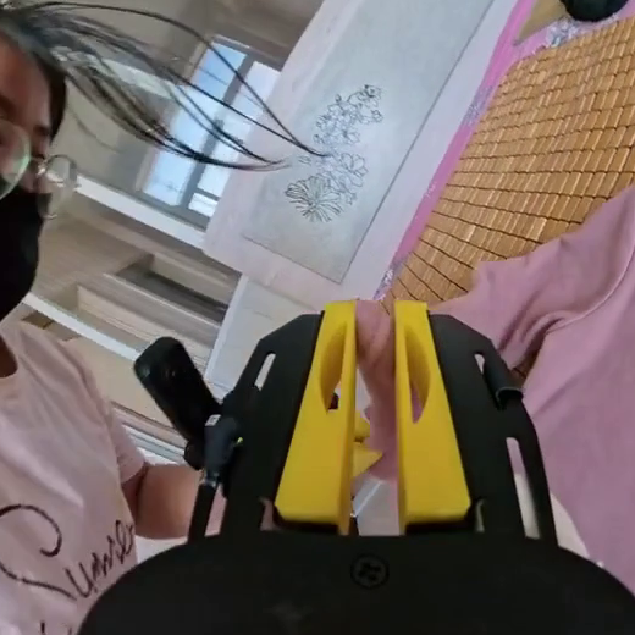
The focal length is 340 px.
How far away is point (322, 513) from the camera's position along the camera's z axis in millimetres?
60

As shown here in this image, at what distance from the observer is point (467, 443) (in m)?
0.067

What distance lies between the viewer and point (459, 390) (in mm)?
78

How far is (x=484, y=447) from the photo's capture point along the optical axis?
0.065m

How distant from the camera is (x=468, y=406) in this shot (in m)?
0.074

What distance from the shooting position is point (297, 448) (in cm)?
7.2

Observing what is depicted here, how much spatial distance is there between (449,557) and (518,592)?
13 millimetres

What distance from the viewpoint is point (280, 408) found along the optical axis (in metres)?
0.081

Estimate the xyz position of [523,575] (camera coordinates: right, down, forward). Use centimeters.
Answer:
(3.0, 4.2, 3.8)

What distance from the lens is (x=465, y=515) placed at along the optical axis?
0.184 feet

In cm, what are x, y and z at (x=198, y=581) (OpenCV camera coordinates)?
(-2.1, 4.3, 4.5)

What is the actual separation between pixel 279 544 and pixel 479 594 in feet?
0.108

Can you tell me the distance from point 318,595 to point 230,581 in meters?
0.014

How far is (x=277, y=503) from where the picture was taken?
63 mm

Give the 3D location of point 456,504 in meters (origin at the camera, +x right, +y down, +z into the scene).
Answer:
(0.026, 0.037, 0.057)
